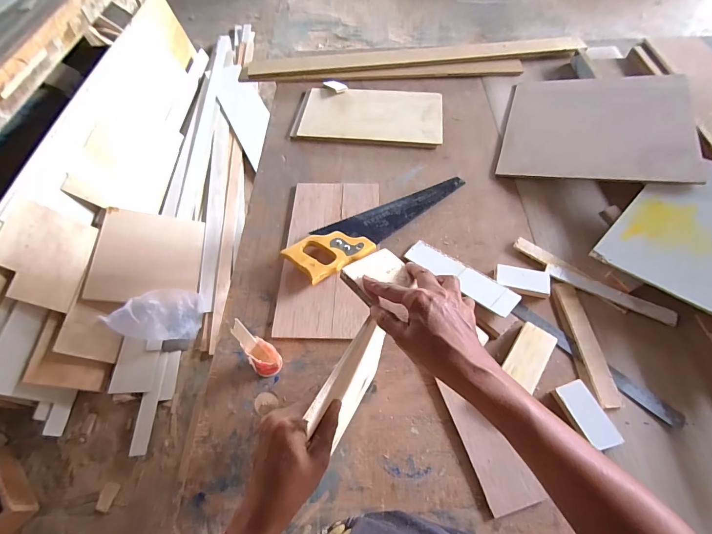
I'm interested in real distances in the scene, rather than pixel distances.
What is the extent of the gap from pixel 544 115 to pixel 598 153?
0.186 metres

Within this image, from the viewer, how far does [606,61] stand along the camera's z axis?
1048 mm

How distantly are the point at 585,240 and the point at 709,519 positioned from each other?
0.435m

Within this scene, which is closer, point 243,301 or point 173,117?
point 243,301

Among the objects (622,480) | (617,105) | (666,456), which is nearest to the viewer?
(622,480)

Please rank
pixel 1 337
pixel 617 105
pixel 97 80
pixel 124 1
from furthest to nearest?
pixel 124 1
pixel 97 80
pixel 1 337
pixel 617 105

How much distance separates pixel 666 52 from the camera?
123.8cm

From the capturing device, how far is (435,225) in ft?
2.348

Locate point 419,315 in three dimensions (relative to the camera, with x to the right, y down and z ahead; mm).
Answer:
(55, 42, 305)

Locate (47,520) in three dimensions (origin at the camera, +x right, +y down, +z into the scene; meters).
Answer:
(-0.982, 0.805, 1.124)

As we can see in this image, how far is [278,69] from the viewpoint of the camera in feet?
3.365

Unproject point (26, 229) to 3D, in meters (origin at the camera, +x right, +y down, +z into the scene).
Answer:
(-1.167, -0.132, 1.252)

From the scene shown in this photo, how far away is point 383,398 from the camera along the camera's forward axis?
53.5 cm

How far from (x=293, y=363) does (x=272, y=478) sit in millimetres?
283

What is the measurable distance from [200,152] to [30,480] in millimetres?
1614

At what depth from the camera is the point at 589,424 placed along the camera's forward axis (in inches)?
19.49

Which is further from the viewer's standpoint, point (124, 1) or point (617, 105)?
point (124, 1)

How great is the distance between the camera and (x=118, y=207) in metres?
1.614

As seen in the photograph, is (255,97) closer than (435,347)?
No

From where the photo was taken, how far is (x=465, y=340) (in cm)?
29.9

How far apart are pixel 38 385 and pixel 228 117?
5.468 ft

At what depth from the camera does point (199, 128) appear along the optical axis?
208.3 centimetres

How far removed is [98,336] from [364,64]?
4.454 feet
